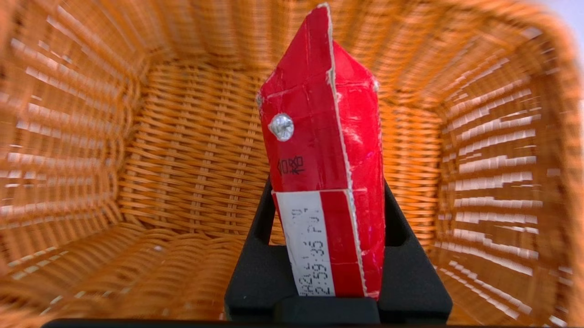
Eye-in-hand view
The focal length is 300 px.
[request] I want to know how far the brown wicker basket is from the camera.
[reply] 20.3 cm
